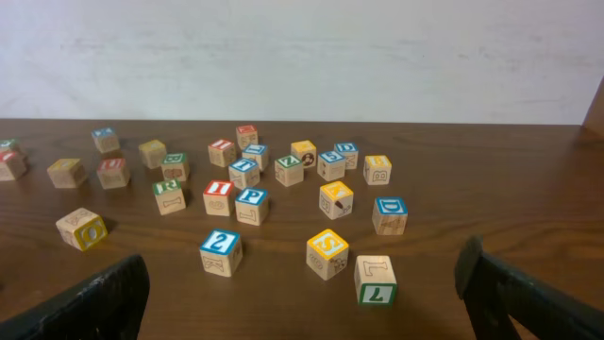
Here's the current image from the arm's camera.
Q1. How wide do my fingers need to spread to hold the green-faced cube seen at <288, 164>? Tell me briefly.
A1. Probably around 40 mm.

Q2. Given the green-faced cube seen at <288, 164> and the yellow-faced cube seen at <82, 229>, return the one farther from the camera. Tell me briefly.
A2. The green-faced cube lies farther out.

